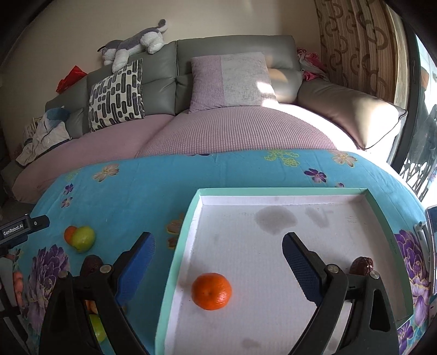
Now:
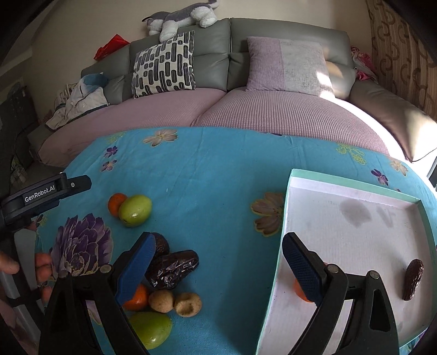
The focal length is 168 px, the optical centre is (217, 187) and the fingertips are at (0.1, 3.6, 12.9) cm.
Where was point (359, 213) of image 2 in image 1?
[279, 219]
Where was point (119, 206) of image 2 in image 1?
[71, 237]
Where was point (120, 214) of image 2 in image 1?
[72, 243]
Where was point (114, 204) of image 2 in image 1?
[68, 235]
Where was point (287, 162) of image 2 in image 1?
[207, 180]
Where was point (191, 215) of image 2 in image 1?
[121, 239]
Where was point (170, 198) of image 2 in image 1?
[108, 226]
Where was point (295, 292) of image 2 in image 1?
[198, 300]
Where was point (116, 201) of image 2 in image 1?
[69, 233]
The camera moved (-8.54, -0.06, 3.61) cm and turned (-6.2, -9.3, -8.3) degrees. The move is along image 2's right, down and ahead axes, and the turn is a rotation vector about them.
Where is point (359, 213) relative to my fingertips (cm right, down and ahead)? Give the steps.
In image 1: (279, 219)
Lens distortion: too large to triangulate
Depth by eye ≈ 17.4 cm
Right of the camera ≈ 20.2 cm
Down from the camera ≈ 3.7 cm
Offset = (right, down, depth) - fingertips = (20.2, 3.7, 17.4) - (0.1, 3.6, 12.9) = (20.1, 0.1, 4.5) cm
Between the fingers? no
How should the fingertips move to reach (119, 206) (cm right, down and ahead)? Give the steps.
In image 1: (71, 237)
Lens distortion: too large to triangulate
Depth by eye ≈ 20.6 cm
Right of the camera ≈ -13.8 cm
Down from the camera ≈ 2.6 cm
Offset = (right, down, depth) - fingertips = (-13.8, 2.6, 20.6) - (0.1, 3.6, 12.9) = (-13.9, -1.0, 7.7) cm
Between the fingers? no
